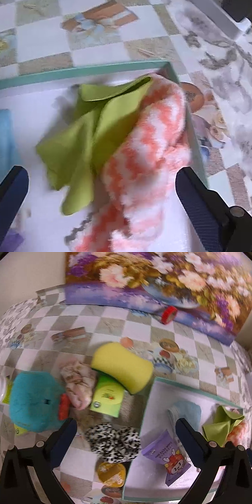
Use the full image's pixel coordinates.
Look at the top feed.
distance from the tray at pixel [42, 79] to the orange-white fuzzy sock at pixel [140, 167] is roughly 0.13 meters
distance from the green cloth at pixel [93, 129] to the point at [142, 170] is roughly 0.05 meters
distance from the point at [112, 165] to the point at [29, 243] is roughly 0.12 meters
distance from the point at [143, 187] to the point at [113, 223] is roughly 0.05 meters
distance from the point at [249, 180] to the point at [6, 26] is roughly 0.38 meters
